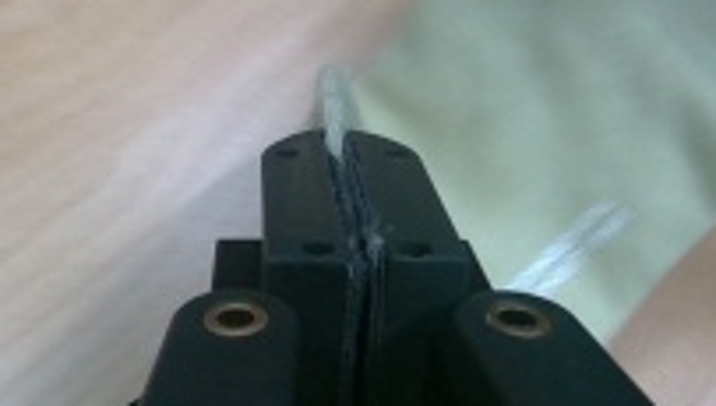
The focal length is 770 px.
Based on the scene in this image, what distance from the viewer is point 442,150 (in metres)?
0.19

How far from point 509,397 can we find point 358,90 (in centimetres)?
14.4

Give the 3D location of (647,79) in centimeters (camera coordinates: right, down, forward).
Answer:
(6.2, -2.7, 17.3)

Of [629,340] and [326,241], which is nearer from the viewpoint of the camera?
[326,241]

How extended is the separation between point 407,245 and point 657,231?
0.11 m

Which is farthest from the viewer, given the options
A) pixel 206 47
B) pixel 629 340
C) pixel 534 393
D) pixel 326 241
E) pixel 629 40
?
pixel 206 47

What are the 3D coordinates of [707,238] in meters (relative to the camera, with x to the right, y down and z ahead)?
(0.090, 0.009, 0.213)

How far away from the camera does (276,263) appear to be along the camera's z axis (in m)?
0.08

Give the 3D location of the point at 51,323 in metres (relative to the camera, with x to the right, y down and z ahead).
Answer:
(-0.069, 0.027, 0.166)

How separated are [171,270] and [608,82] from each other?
0.352ft

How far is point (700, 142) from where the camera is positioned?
17.6 cm

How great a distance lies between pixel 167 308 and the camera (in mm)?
173

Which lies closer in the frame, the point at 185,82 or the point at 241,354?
the point at 241,354

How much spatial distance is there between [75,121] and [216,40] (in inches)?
1.88

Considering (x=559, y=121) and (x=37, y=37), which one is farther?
(x=37, y=37)

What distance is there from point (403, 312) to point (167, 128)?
0.13 m

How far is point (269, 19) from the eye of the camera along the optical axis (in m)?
0.22

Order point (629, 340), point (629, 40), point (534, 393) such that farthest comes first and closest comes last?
point (629, 340), point (629, 40), point (534, 393)

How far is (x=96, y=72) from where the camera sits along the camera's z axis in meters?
0.20

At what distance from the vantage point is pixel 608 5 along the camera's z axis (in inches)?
6.70

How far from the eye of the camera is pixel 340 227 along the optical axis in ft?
0.30

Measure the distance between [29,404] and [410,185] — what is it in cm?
10.3

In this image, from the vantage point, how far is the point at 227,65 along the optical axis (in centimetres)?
21.2
